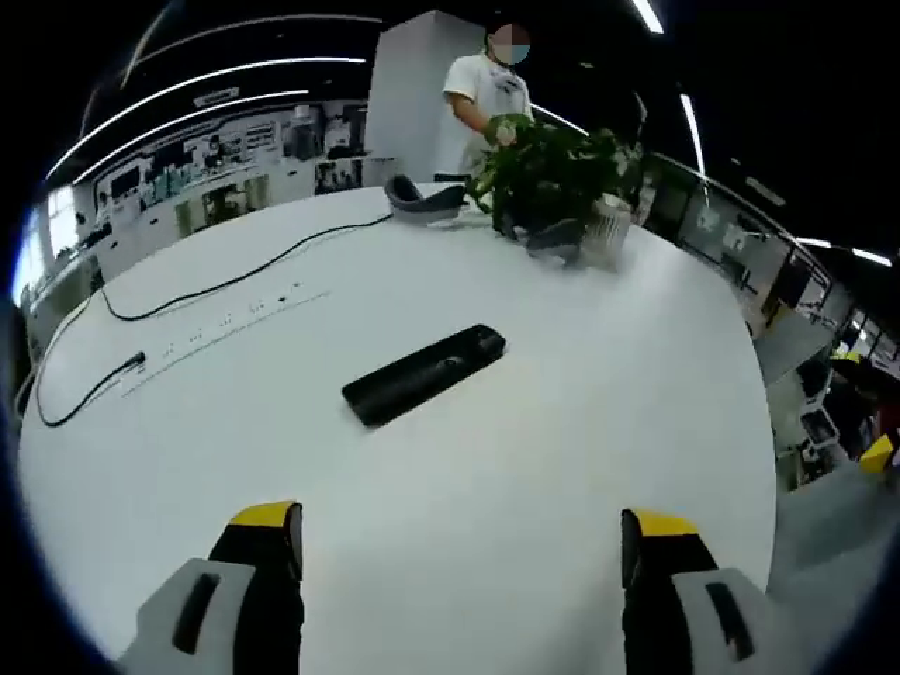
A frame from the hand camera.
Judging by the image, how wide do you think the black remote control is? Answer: 1.6 inches
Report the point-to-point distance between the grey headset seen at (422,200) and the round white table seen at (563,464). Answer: 20.1 inches
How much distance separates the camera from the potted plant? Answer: 17.8 inches
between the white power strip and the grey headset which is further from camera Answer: The grey headset
